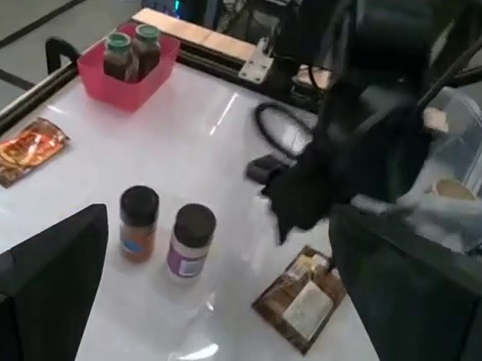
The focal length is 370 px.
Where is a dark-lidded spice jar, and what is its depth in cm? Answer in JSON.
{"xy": [194, 225], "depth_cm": 39.2}
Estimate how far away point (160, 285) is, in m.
0.460
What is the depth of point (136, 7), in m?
2.831
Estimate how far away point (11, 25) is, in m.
2.426
